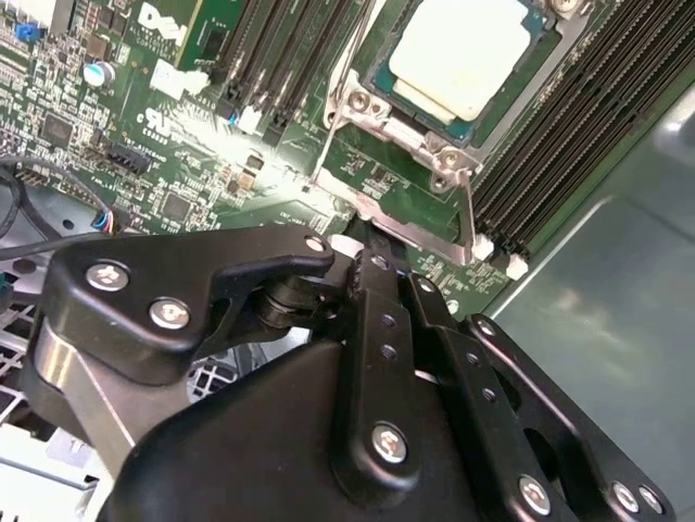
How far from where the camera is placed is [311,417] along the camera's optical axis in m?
0.07

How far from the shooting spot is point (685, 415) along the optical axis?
12.3 centimetres

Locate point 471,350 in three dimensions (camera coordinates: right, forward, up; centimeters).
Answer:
(2.9, 9.9, -2.1)

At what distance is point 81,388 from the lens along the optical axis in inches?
2.60

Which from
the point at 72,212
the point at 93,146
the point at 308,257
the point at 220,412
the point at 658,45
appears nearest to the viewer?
the point at 220,412

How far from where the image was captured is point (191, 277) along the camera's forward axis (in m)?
0.08

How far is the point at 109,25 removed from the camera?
6.51 inches

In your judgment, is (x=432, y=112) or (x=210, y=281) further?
(x=432, y=112)

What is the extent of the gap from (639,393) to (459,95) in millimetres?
123

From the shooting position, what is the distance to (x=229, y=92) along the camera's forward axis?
165 millimetres

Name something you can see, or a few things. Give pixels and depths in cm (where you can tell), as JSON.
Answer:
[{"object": "cpu cover", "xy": [408, 128], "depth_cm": 17.8}, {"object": "thin wire locking lever", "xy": [470, 212]}]

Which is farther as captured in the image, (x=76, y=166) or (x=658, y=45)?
(x=76, y=166)

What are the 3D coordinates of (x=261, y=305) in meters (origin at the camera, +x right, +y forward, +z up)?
(-0.021, 0.109, -0.012)

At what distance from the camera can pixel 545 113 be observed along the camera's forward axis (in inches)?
7.03

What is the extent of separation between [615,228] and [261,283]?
15.3cm

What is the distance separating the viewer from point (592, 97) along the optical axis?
0.17 meters

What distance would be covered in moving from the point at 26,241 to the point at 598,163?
0.27 m

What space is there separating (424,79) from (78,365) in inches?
5.96
